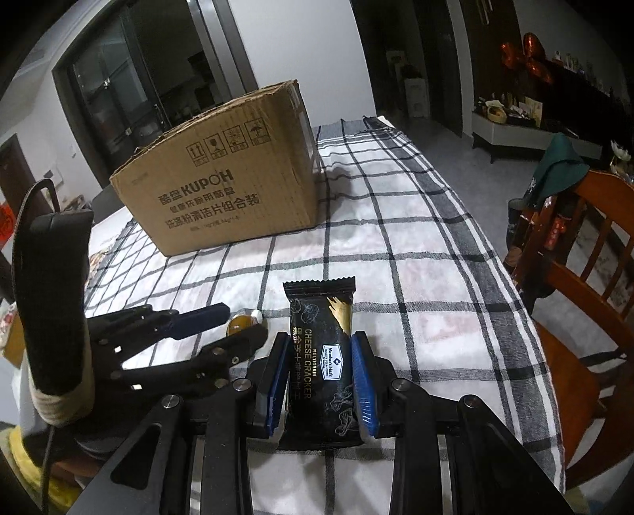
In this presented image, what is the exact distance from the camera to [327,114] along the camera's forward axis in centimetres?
115.1

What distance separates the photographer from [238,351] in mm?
140

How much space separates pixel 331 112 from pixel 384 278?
130.1 cm

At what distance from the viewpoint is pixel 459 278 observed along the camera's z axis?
0.577 ft

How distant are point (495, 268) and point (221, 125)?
0.263m

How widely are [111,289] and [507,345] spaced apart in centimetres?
53.1

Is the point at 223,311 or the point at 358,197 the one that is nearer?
the point at 223,311

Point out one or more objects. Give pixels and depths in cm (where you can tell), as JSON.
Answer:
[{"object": "black cheese cracker packet", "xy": [320, 357], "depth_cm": 11.5}, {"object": "amber pack", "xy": [241, 323]}, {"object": "wooden chair", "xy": [575, 254]}]

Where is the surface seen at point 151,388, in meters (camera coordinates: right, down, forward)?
(-0.081, 0.055, 0.087)

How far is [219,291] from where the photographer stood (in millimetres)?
234

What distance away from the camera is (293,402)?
0.340 feet

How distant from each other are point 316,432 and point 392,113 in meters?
3.510

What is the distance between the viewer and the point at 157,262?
1.023ft

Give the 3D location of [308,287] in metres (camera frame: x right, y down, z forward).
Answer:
(-0.007, 0.008, 0.136)

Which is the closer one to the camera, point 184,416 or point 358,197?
point 184,416

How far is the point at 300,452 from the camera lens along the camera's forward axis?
121 millimetres

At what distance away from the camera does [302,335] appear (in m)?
0.122

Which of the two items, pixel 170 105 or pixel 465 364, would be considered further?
pixel 170 105
